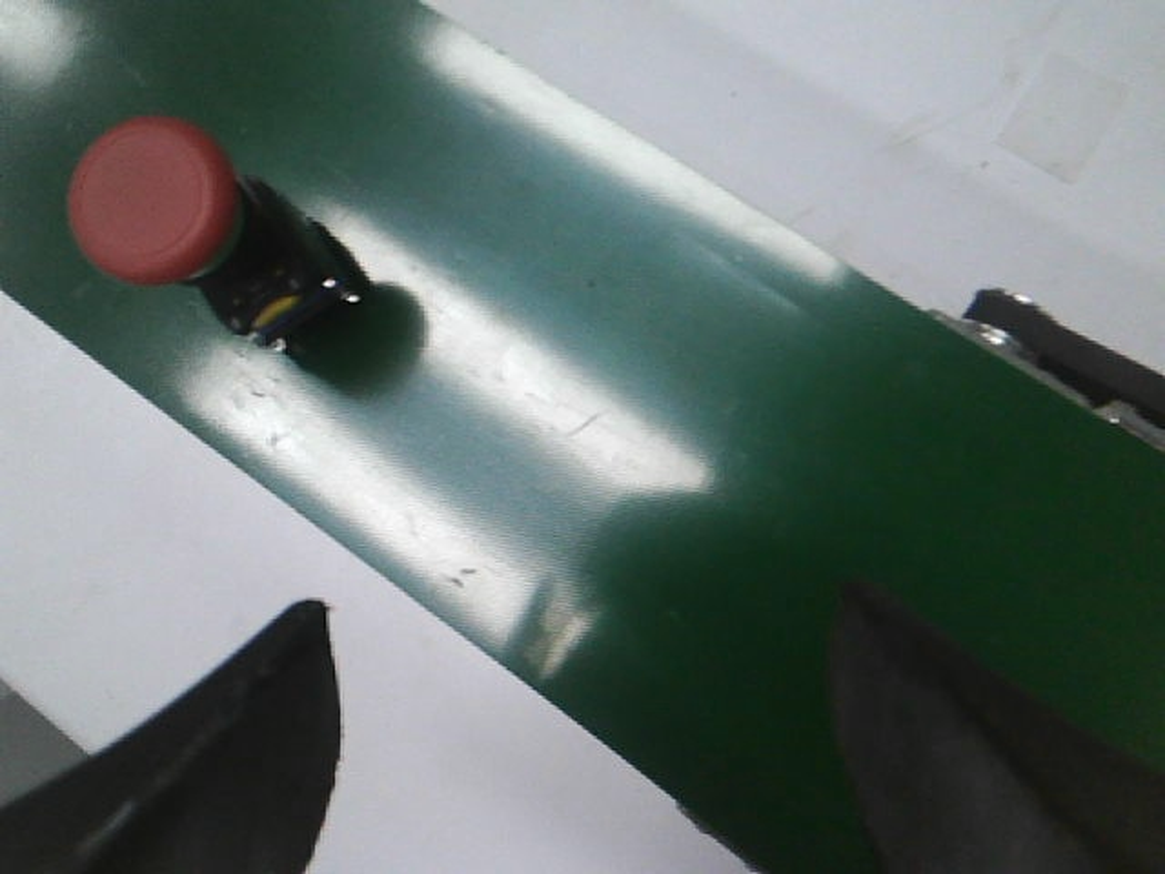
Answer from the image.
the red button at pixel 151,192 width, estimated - 3 cm
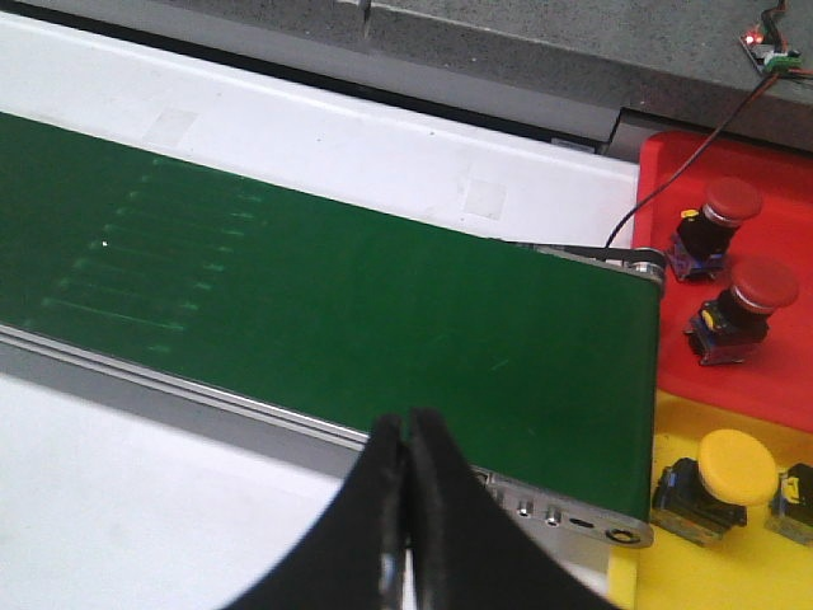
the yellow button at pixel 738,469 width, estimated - 4 cm
